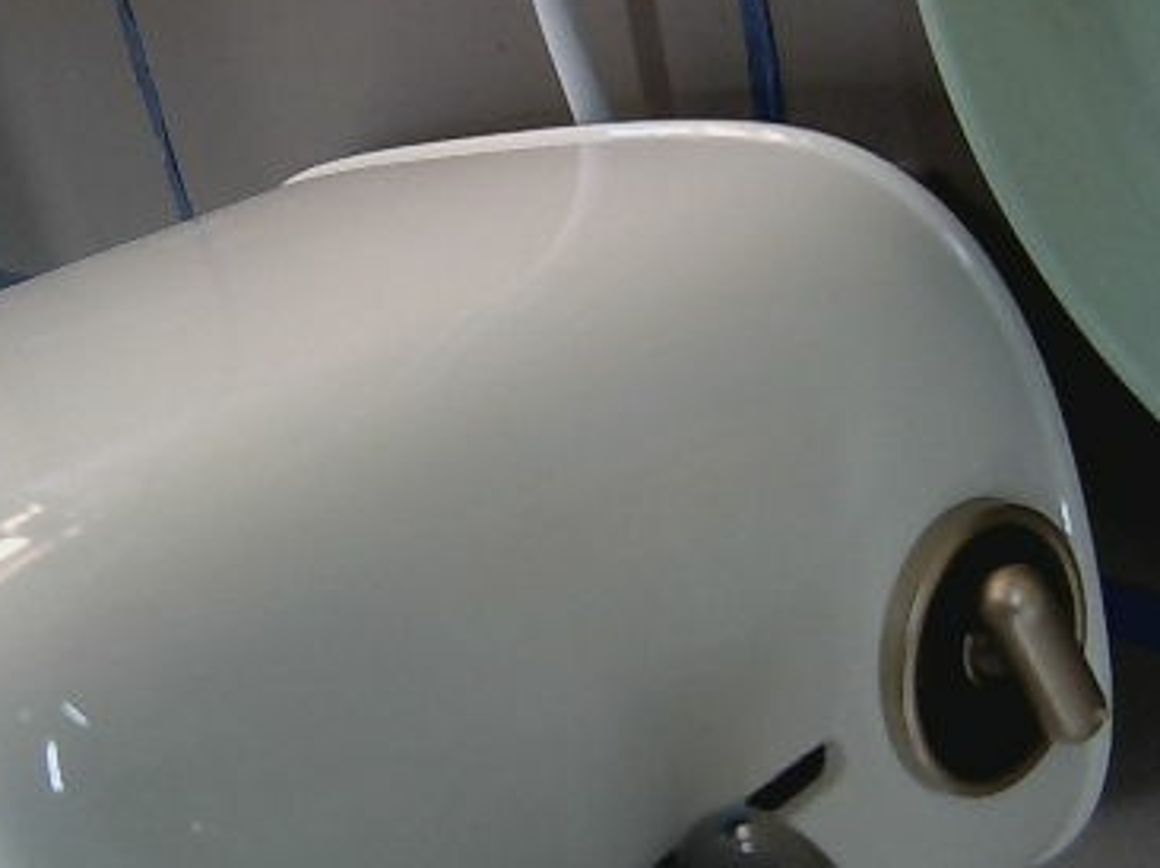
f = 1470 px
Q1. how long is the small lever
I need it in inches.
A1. About 1.0 in.

